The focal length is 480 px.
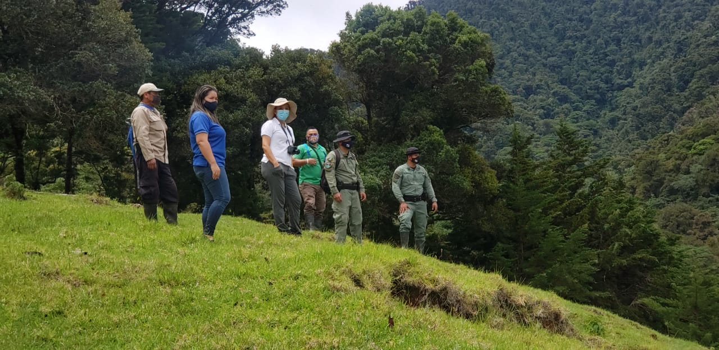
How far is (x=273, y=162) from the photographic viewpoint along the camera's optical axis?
7102 mm

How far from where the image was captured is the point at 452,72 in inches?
983

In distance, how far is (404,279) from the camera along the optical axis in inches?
223

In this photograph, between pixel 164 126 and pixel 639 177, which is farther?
pixel 639 177

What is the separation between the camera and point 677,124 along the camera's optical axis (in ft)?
246

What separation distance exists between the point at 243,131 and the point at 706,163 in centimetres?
5781

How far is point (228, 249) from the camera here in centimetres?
580

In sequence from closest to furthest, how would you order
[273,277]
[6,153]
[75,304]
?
1. [75,304]
2. [273,277]
3. [6,153]

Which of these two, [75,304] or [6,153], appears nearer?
[75,304]

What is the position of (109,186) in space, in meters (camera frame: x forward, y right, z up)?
(25.47, -13.21, -0.61)

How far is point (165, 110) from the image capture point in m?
23.5

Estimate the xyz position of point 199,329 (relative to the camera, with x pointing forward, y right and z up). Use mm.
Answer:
(3844, -1280, -1231)

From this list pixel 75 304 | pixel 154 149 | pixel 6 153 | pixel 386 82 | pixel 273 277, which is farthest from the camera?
pixel 386 82

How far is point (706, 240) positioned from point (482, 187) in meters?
38.2

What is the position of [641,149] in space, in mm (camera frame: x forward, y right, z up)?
(71625, 41911, 3719)

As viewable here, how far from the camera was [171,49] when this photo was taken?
107ft

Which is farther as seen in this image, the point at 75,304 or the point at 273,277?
the point at 273,277

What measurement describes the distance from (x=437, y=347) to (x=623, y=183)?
104ft

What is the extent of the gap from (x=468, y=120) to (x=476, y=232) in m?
5.91

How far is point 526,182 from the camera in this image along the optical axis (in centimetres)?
2330

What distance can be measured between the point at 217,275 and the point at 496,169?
2294 centimetres

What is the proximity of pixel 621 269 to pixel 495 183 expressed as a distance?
9077mm

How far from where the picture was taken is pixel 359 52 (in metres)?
24.5
